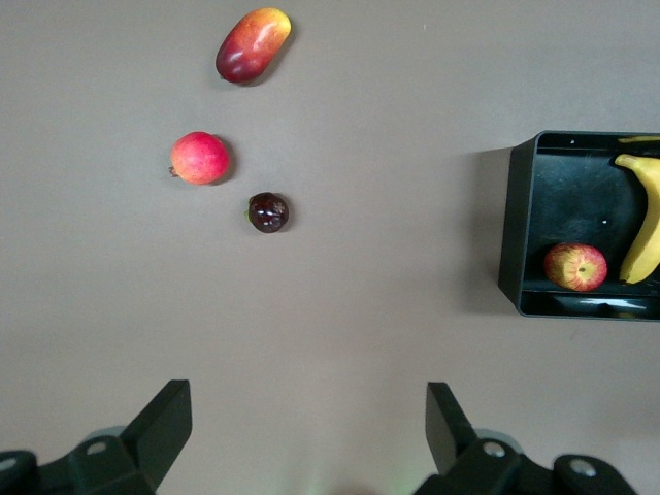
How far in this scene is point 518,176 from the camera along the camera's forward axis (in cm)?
54.9

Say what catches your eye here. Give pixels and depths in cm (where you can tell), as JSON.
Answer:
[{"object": "banana", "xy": [646, 222]}, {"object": "bin", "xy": [524, 210], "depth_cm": 51.6}, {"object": "apple", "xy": [574, 266], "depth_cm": 55.1}]

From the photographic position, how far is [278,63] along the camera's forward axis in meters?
0.590

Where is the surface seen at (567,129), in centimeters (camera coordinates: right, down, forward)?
(34.5, -18.0, 58.3)

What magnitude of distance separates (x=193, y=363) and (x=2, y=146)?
0.462 meters

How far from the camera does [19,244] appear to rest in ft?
2.163

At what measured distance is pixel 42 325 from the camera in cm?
68.1

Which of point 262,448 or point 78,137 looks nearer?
point 78,137

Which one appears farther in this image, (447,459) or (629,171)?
(629,171)

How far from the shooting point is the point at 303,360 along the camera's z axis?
2.185 ft

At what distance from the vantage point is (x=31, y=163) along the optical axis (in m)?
0.635

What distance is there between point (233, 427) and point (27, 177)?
0.536m

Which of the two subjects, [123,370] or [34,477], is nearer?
[34,477]

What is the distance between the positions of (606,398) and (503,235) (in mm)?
326

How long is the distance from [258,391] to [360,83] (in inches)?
20.61

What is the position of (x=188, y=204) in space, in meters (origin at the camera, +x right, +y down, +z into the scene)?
(-0.230, -0.075, 0.633)

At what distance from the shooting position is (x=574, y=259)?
550 millimetres

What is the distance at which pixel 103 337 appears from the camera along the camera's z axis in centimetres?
68.0
